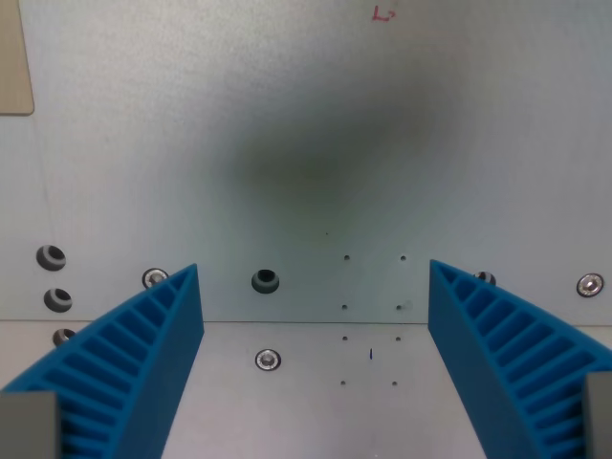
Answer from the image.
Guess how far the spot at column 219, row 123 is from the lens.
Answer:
approx. 0.335 meters
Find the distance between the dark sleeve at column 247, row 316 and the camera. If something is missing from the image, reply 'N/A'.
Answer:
N/A
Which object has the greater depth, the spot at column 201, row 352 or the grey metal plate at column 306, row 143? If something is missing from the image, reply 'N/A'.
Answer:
the spot at column 201, row 352
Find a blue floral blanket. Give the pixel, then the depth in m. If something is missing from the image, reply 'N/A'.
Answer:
N/A
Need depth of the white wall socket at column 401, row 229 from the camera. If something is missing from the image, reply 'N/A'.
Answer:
N/A
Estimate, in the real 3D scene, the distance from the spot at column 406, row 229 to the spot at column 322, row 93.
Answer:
approx. 0.100 meters
